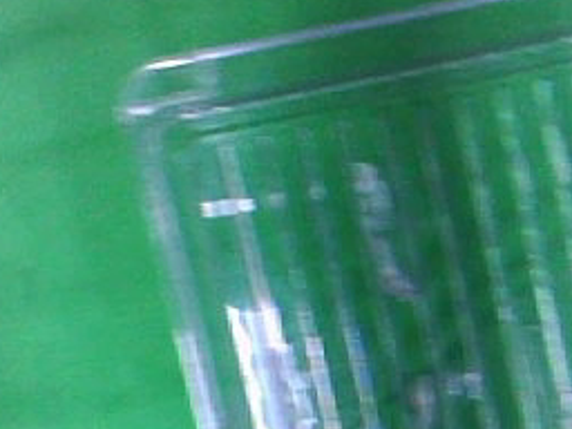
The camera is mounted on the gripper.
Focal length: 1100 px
- Are the camera and point (x=436, y=278) more than 20 cm apart? Write 1 for yes and 0 for no.
- 1
- Tell me the distance from the viewpoint to point (x=347, y=52). Use centimetres. Tell me briefly.
- Maybe 29.5 cm.
- Tell me how far into the scene point (x=515, y=173) sits, measured from the camera. Use centimetres. Answer in a sentence.
- Point (x=515, y=173) sits about 29.7 cm away.
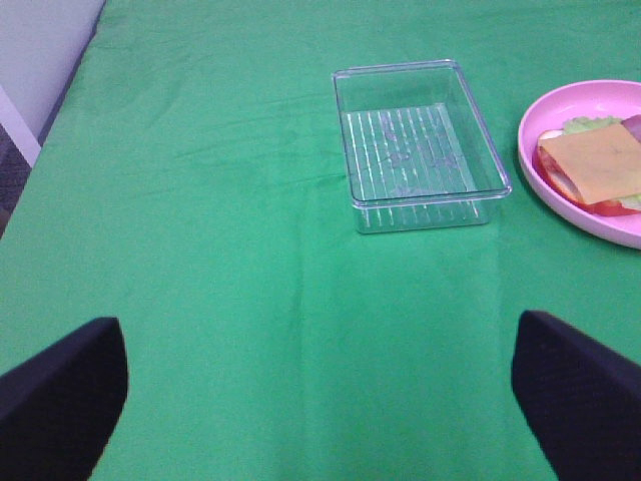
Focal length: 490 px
- Are the camera and point (x=570, y=449) more than 5 cm apart? Write 1 for yes and 0 for no.
- 1
- Tell me the distance from the viewpoint to point (x=200, y=344). Use centimetres. Tell me briefly.
- Maybe 38.6 cm.
- Tell me how far into the scene point (x=197, y=329) sits, measured from the camera. Use centimetres. Answer in a sentence.
- Point (x=197, y=329) sits about 39.4 cm away.
